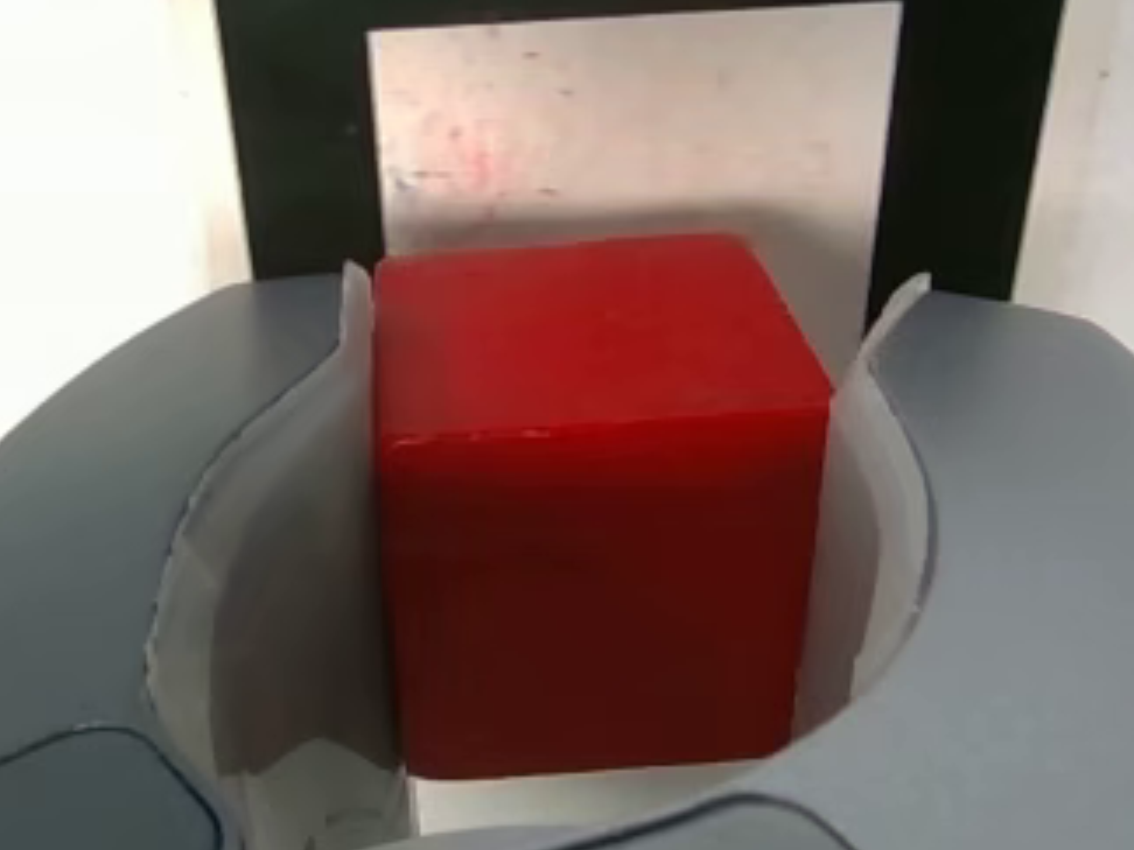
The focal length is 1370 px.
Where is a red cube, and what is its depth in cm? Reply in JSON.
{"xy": [572, 477], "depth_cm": 11.6}
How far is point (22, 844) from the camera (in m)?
0.069
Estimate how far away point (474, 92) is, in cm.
16.4
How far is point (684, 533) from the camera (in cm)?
11.7
